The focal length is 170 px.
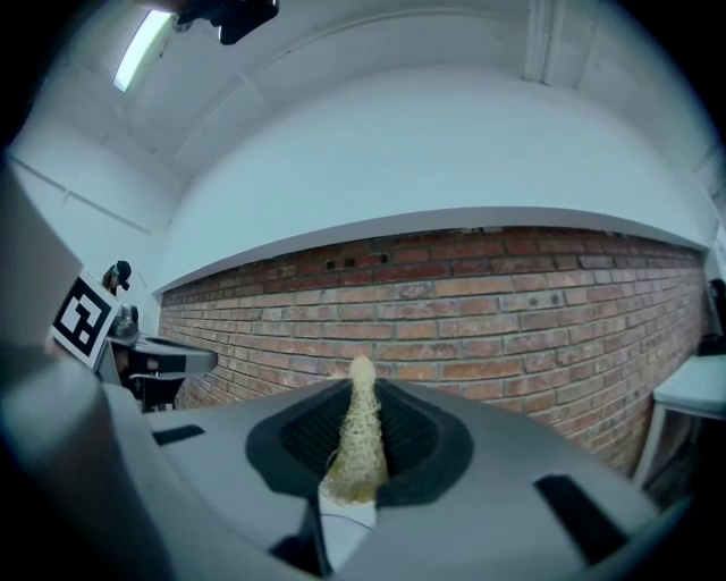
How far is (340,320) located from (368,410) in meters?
0.45

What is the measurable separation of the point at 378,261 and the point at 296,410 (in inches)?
20.23

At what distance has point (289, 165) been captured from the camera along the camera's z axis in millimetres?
624

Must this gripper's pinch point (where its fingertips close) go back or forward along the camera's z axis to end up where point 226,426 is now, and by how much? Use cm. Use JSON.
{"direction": "back", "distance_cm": 6.5}

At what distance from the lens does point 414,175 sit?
42.5cm

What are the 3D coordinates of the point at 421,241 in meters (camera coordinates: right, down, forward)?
(0.182, -0.165, 0.522)

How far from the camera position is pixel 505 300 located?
1.338 ft

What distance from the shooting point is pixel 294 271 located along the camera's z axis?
2.105 ft

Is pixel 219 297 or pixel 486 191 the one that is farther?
pixel 219 297

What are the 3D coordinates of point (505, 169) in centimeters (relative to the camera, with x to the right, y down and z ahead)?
(41.0, -35.9, 35.0)

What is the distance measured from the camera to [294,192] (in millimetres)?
555

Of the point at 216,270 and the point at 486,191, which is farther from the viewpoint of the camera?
the point at 216,270

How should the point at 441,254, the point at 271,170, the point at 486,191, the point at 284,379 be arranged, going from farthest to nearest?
the point at 271,170 > the point at 284,379 > the point at 441,254 > the point at 486,191

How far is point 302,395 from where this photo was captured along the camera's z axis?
7.9cm

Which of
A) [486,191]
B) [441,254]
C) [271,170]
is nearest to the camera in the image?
[486,191]

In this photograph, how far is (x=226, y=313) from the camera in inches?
28.62

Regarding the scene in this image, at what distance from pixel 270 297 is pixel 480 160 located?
2.905 ft

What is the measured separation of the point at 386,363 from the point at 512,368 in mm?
357

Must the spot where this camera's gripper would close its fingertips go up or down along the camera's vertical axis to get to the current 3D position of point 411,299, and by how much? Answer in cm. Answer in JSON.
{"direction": "up", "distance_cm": 3.4}

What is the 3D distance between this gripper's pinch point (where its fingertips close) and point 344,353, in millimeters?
428

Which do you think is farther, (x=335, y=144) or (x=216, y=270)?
(x=216, y=270)

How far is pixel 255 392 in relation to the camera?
57.0cm

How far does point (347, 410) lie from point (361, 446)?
0.03 m

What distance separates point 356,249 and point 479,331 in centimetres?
46.1

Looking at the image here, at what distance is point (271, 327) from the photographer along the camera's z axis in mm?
615

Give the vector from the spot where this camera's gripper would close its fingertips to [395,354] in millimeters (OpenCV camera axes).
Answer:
(94, 123, 359)

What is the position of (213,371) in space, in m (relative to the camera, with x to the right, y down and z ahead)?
(-0.787, 0.413, 0.675)
